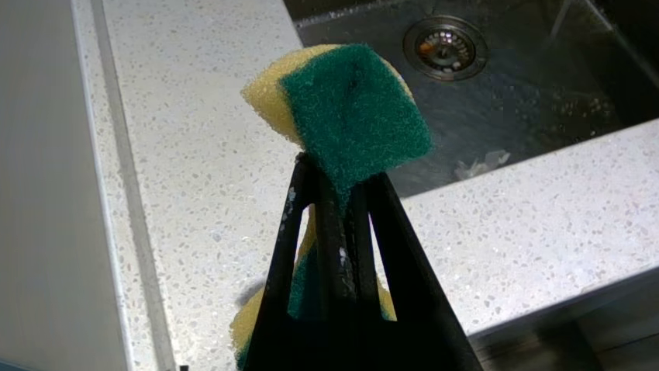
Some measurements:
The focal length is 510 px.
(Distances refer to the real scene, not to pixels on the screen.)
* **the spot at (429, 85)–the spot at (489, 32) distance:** 12.9 cm
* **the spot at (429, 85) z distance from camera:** 66.4 cm
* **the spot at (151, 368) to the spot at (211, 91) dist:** 19.8 cm
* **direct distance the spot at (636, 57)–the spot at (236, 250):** 63.2 cm
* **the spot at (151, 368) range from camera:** 24.8 cm
